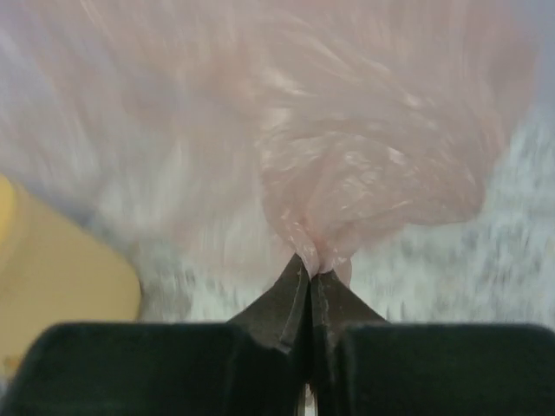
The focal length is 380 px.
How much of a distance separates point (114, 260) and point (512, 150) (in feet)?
2.036

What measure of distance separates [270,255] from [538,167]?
15.84 inches

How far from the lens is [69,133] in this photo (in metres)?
0.734

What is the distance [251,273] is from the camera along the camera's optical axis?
574 millimetres

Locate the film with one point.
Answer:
[357, 156]

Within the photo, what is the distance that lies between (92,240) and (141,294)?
0.390 feet

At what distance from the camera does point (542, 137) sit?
50.5cm

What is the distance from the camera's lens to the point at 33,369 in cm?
3.4

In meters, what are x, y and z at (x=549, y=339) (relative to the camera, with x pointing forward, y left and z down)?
(0.031, -0.024, 0.012)

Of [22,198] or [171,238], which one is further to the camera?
[171,238]

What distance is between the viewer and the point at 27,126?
2.305 ft

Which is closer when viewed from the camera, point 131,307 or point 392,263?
point 392,263

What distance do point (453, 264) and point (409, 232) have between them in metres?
0.073

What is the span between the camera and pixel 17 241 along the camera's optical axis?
0.441m

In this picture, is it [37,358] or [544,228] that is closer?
[37,358]

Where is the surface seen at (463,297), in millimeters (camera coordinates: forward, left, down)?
(438, -228, 110)

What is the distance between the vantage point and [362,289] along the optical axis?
1.619 ft

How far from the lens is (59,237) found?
50.8cm
